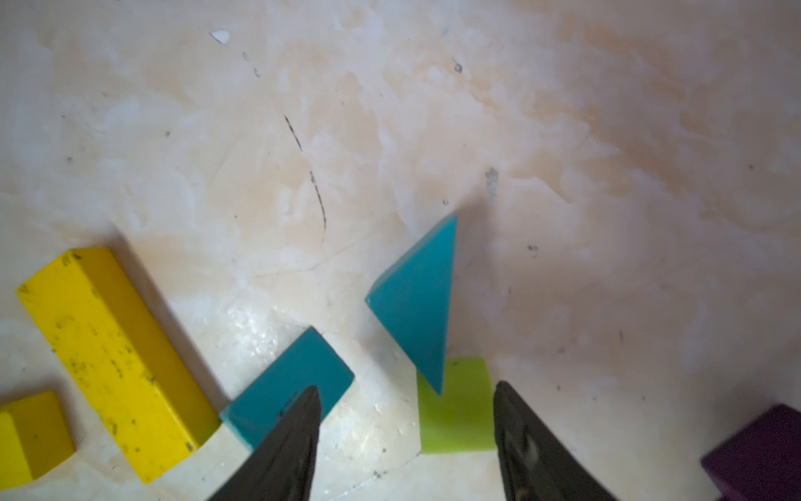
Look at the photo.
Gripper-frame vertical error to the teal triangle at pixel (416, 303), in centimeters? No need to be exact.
3 cm up
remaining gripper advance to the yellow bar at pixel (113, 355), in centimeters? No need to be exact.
~2 cm
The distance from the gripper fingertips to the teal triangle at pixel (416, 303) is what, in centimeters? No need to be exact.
~3 cm
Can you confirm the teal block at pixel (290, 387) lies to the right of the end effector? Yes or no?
no
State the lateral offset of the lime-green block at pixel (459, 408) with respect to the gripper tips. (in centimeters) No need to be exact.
2 cm to the right
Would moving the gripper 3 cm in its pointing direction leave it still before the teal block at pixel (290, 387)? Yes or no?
no
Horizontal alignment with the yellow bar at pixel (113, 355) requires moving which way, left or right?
left
